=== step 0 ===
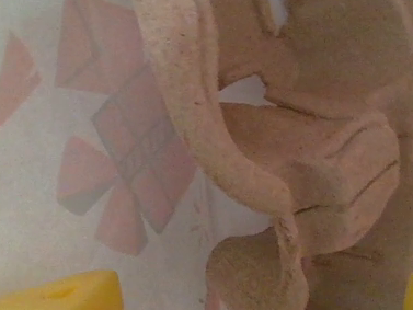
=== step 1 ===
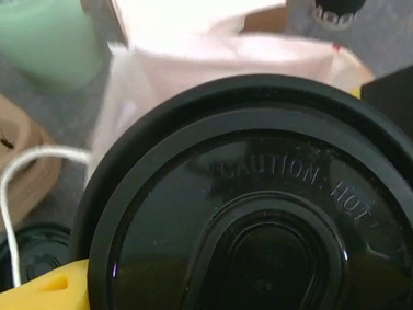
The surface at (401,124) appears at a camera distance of 18 cm.
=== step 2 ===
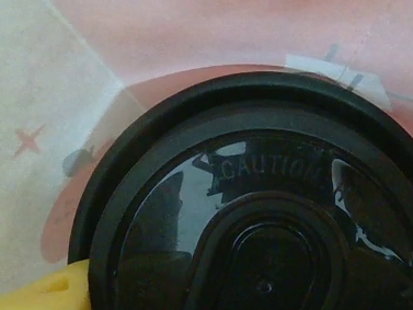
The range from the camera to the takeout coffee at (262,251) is 8 cm.
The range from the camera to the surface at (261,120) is 8 cm.
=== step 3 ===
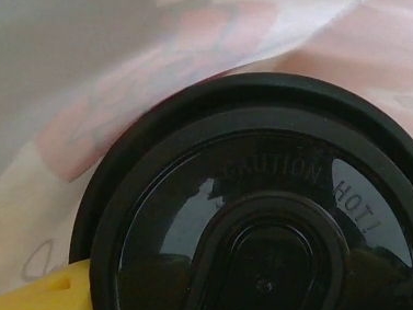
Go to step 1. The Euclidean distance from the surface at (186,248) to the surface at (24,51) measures 44 cm.
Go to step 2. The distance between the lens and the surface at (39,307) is 8 cm.
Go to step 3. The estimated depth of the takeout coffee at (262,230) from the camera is 8 cm.
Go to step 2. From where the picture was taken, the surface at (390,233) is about 8 cm away.
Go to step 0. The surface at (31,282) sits 9 cm from the camera.
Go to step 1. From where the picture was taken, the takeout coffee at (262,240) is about 9 cm away.
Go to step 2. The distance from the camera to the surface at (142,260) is 9 cm.
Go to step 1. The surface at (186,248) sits 9 cm from the camera.
